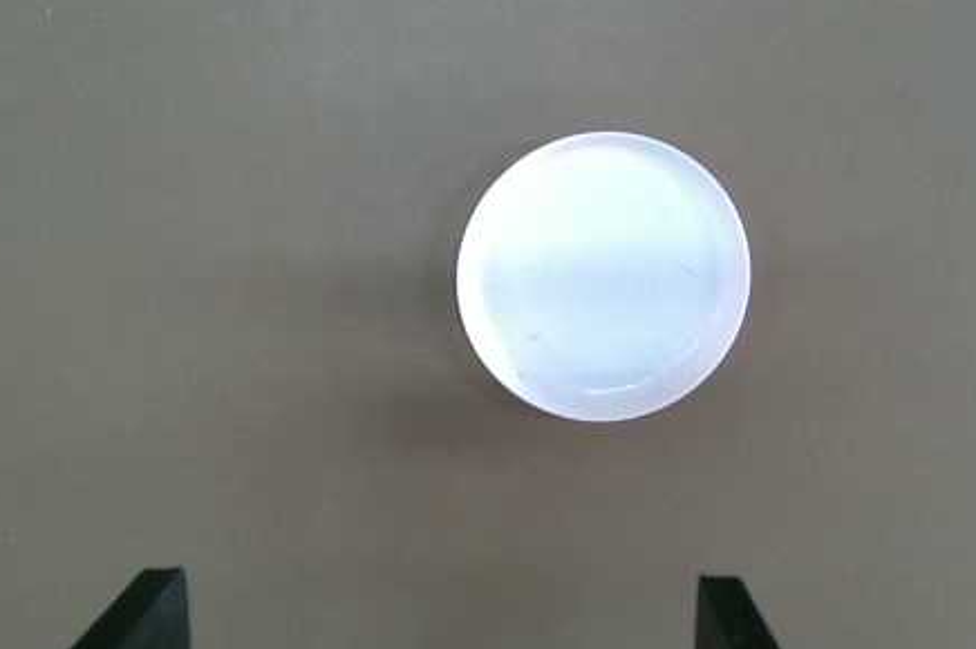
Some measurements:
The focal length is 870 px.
Q: What's the distance from my viewpoint to the white round plate at (603, 260) (metres)?
A: 0.553 meters, roughly.
Q: How far do I need to slide sideways to line up with the white round plate at (603, 260) (metres)?
A: It comes to 0.076 meters right.
Q: How far above or below the gripper's pointing line does the white round plate at (603, 260) sit in the in-hand camera (metres)?
A: Approximately 0.027 meters up.
